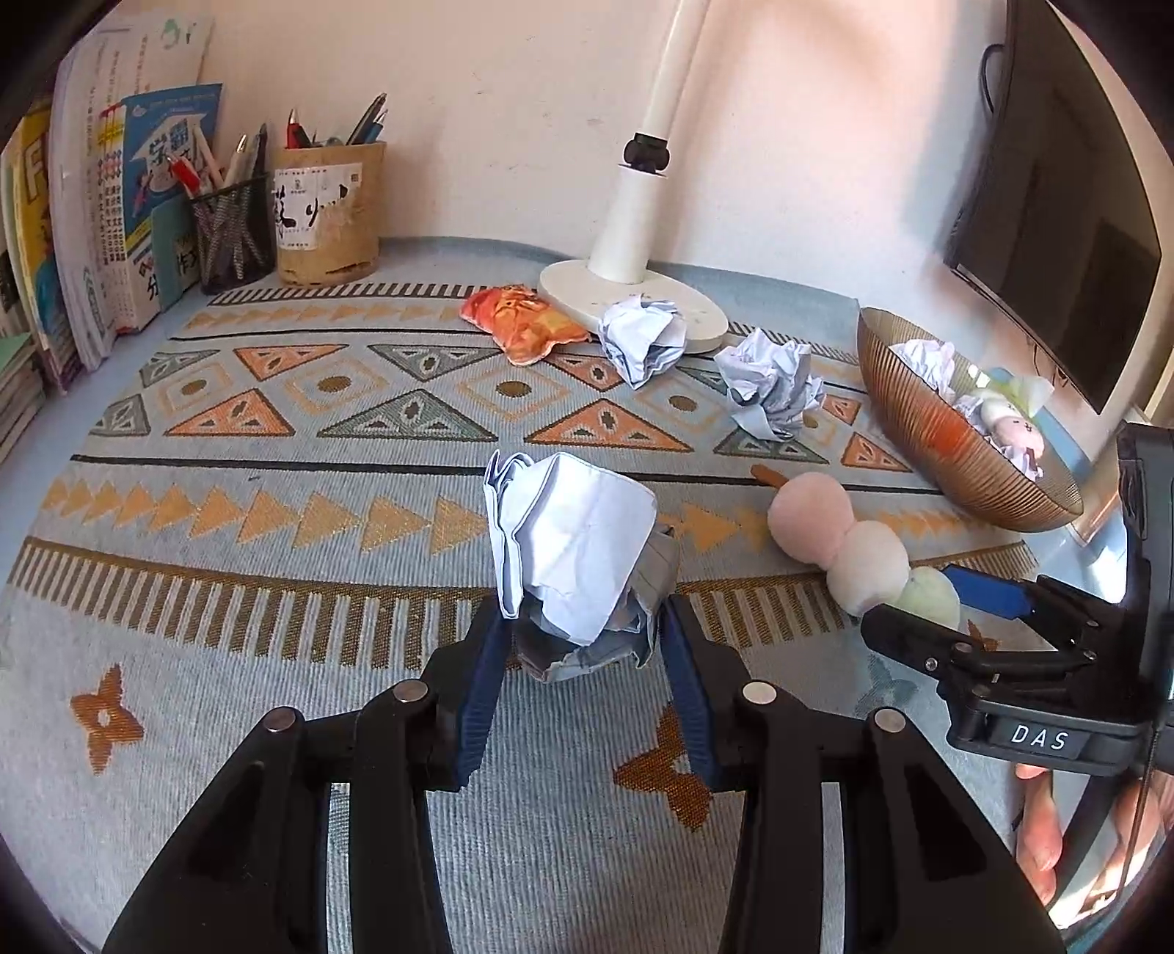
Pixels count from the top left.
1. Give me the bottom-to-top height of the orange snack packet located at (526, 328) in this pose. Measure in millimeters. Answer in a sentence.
Its top is 25 millimeters up.
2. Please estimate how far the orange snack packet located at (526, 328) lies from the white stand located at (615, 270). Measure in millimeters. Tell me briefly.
About 141 millimeters, straight-line.
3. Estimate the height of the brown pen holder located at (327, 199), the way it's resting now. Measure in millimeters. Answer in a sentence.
It's 110 millimeters tall.
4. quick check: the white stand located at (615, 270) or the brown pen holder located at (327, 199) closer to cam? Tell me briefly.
The brown pen holder, by the look of it.
